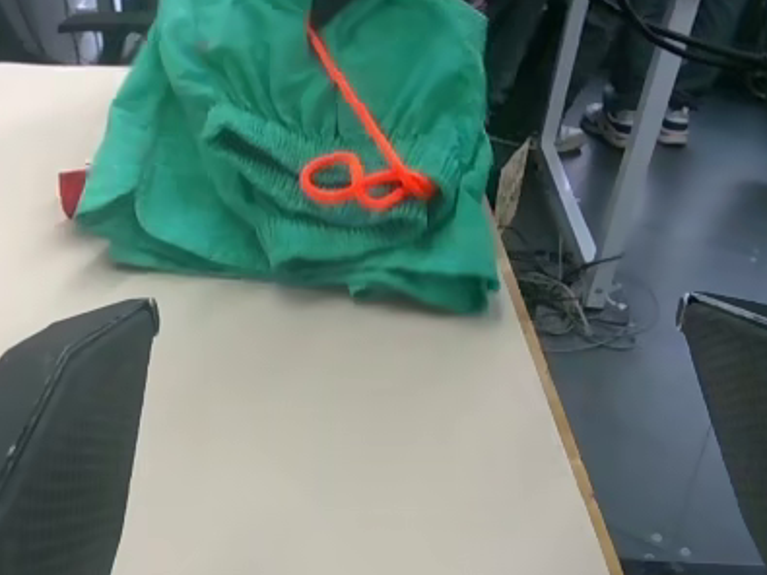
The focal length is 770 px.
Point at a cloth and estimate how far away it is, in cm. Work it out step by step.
Position in the image: (228, 103)
Opposite edges: (124, 82), (484, 134)
Span in pixels = √((484 − 124)² + (134 − 82)²) = 364 px
Real span ≈ 21.3 cm
Depth = focal length × real span / span in pixels = 770 × 21.3 / 364 = 45.1 cm
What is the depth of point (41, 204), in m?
0.481
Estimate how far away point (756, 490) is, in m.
0.085
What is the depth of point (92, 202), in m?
0.418
